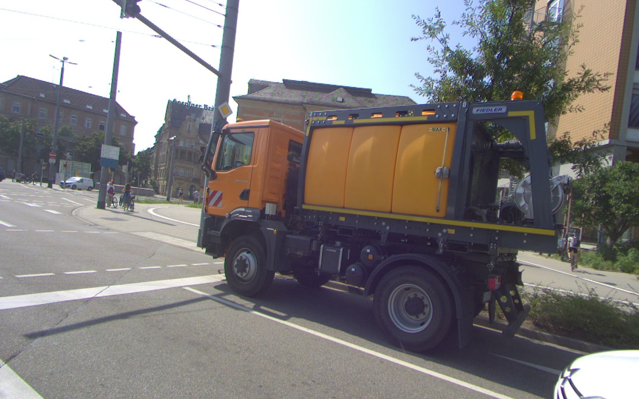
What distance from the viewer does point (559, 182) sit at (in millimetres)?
4405

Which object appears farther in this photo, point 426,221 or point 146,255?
point 146,255

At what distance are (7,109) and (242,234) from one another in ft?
292

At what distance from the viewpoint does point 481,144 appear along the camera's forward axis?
19.1 feet

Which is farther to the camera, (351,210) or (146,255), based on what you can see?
(146,255)

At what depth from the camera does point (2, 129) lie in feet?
217

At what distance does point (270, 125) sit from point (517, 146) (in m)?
4.02

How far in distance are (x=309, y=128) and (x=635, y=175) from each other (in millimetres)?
24006

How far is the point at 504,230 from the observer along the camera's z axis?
4.08m

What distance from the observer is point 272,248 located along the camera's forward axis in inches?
234

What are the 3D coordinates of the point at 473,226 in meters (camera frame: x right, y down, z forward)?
(1.80, 0.31, 4.26)

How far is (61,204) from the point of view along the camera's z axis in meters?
22.7

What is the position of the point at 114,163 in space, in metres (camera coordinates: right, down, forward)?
(-12.61, -2.08, 23.24)

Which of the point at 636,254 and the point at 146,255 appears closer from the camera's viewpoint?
the point at 146,255

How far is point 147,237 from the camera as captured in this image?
42.7ft

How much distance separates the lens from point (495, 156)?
6105mm

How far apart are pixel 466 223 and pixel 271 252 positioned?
119 inches

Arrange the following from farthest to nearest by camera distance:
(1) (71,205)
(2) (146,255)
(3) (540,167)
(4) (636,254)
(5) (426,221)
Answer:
(1) (71,205) → (4) (636,254) → (2) (146,255) → (3) (540,167) → (5) (426,221)

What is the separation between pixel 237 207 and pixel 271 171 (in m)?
0.89

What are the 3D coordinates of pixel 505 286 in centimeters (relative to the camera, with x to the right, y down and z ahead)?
(226, 102, 438)

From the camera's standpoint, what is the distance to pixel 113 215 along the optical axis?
1922 centimetres

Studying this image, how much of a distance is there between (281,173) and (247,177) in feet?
1.96

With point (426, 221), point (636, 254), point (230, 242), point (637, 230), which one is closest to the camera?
point (426, 221)
